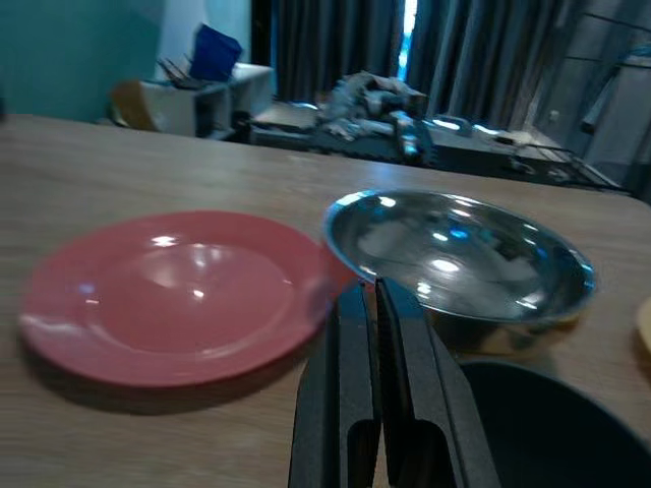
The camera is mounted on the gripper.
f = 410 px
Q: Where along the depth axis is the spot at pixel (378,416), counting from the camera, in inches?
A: Maybe 2.6 in.
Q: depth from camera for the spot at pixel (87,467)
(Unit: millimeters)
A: The depth is 182 mm.
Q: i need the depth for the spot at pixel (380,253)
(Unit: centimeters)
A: The depth is 28.7 cm.
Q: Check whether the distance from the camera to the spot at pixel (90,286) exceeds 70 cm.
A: nope
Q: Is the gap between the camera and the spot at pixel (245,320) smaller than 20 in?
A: yep
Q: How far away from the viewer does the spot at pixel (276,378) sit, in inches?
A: Depth: 9.3 in.
